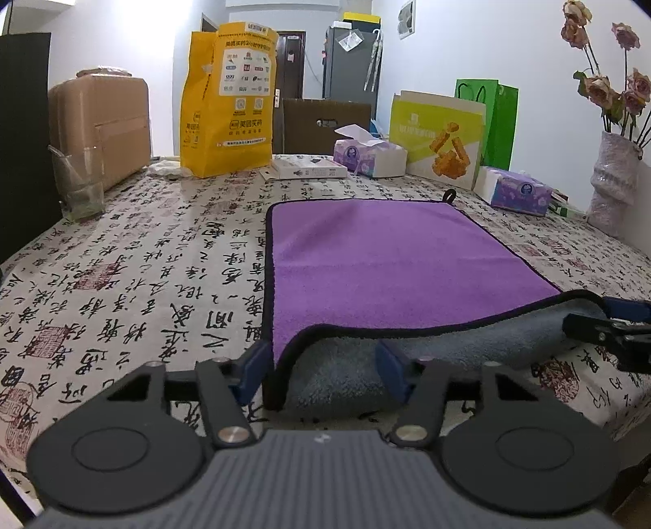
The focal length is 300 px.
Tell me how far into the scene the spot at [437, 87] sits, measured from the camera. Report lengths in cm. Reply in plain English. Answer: Around 154.4 centimeters.
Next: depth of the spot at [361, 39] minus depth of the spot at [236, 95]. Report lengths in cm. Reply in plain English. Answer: The spot at [361, 39] is farther by 198.3 centimeters.
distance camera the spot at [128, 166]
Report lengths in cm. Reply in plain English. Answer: Roughly 52.5 centimeters.
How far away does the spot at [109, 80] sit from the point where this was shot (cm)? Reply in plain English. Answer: Its depth is about 36.9 centimeters.
